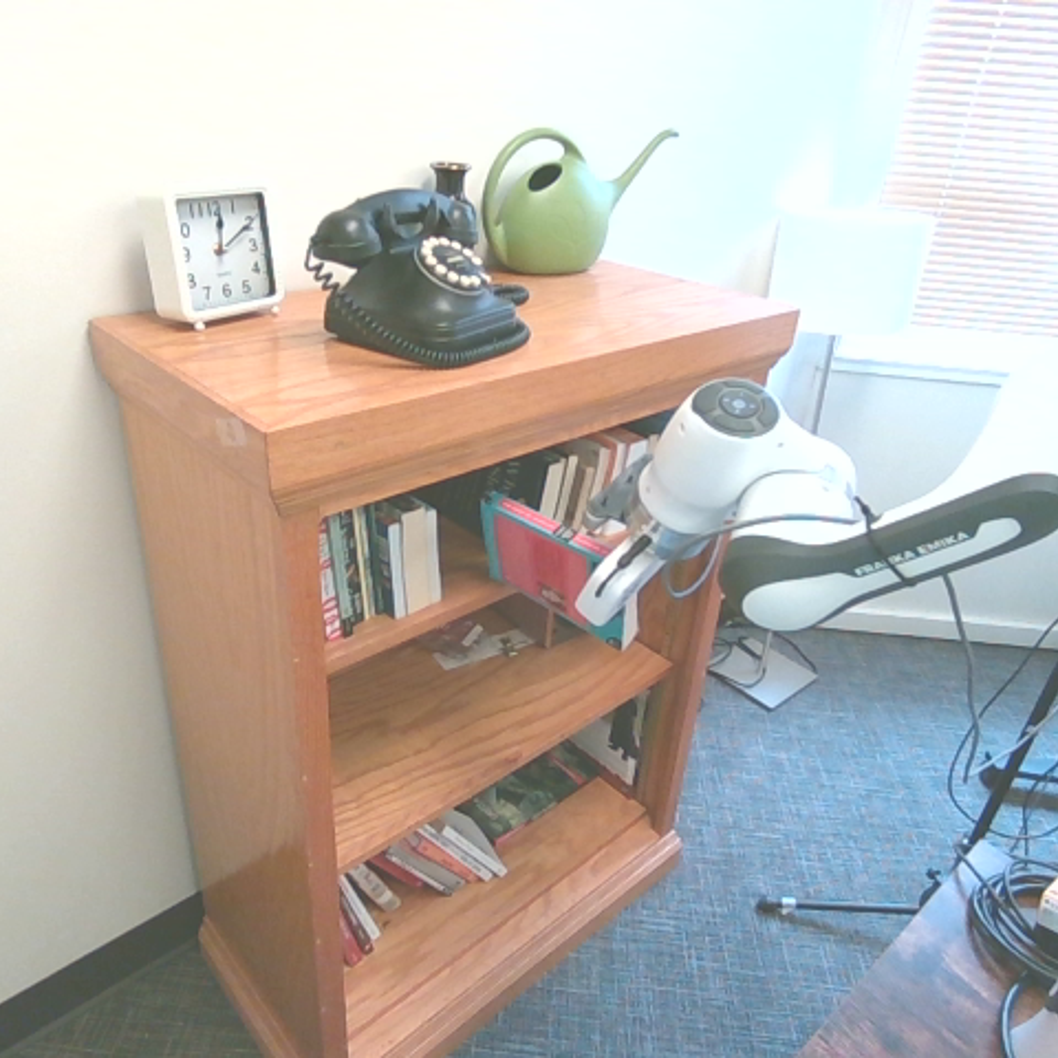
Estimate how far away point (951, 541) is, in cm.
62.9
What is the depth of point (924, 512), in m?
0.633
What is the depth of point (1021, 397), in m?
0.612
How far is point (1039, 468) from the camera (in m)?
0.593
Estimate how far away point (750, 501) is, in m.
0.756
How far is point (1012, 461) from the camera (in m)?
0.601
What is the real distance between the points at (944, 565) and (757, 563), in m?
0.131
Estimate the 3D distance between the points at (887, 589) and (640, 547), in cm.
22.4
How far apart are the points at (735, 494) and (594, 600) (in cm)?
17.3
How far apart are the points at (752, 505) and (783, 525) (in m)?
0.042
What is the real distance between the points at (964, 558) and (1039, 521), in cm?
5.5
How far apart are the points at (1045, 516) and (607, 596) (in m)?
0.362
